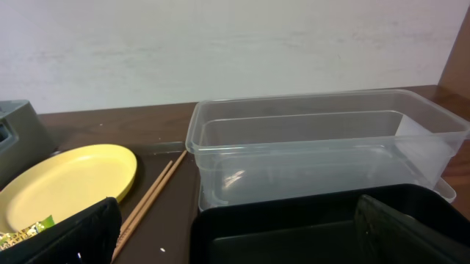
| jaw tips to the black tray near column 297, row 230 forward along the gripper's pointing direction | 12 cm |
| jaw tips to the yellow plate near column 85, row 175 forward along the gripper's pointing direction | 25 cm |
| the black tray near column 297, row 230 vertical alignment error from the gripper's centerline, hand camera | 14 cm down |
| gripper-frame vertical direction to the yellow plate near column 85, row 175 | down |
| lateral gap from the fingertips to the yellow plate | 24 cm to the left |
